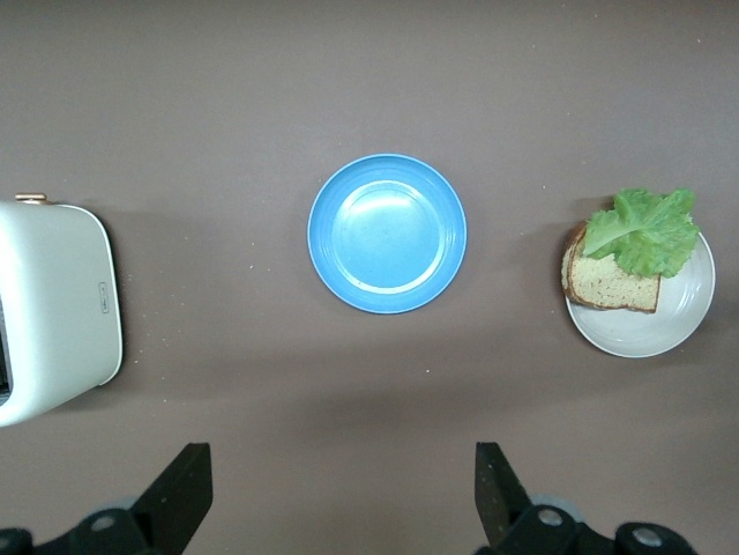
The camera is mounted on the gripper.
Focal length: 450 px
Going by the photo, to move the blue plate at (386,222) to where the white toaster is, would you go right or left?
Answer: left
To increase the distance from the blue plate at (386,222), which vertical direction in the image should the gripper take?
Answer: down
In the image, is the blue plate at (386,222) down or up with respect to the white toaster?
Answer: up
